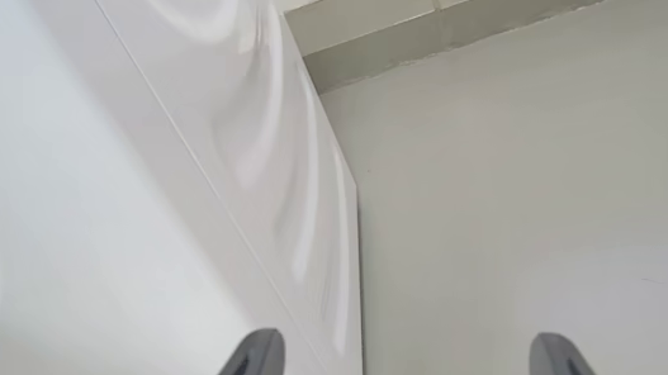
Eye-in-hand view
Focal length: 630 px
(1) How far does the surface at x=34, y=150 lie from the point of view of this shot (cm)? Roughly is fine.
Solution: Approx. 31cm.
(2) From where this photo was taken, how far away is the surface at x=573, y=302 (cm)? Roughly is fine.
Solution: Approx. 56cm.
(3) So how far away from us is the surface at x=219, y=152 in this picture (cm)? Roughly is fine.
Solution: Approx. 40cm.
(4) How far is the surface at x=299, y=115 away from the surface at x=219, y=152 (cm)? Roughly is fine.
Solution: Approx. 23cm.
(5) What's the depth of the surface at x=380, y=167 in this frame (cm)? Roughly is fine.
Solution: Approx. 86cm.
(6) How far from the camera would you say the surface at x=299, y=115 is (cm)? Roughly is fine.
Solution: Approx. 63cm.
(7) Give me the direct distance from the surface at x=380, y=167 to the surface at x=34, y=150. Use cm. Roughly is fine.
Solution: Approx. 59cm.
